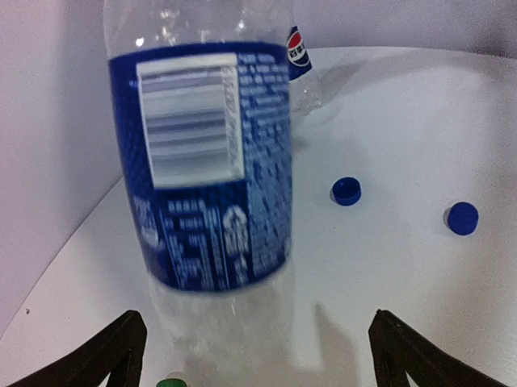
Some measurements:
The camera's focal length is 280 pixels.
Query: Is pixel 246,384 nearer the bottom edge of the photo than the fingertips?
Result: Yes
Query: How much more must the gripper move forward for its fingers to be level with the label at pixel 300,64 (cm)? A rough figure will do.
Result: 33 cm
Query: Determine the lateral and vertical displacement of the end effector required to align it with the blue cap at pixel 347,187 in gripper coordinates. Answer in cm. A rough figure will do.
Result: 9 cm right, 3 cm down
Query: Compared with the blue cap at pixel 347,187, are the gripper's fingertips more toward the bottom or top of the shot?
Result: Bottom
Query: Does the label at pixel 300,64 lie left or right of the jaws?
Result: Right
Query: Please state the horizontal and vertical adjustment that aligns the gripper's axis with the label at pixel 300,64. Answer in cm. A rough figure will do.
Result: 6 cm right, 10 cm up
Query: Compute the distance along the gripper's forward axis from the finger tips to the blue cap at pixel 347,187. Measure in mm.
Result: 193 mm
